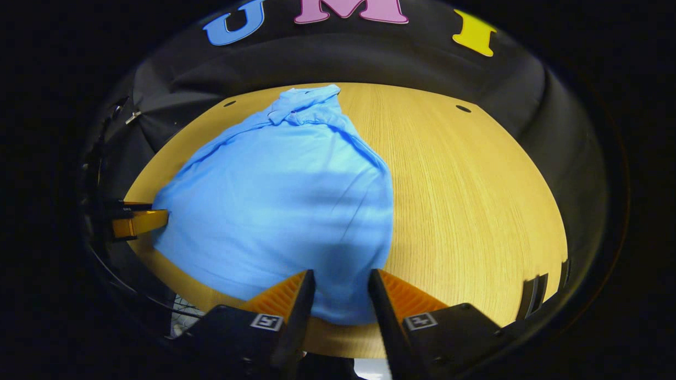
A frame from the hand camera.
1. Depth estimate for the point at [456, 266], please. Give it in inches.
roughly 4.7in
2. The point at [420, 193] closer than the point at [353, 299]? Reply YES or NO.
NO
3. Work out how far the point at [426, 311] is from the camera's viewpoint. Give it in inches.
roughly 2.6in
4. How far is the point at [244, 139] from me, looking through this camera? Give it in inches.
roughly 10.6in
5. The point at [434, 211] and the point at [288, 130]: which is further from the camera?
the point at [288, 130]
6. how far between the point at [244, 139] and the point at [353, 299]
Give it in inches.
roughly 12.3in
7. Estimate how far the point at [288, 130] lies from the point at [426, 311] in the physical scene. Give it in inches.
roughly 12.2in
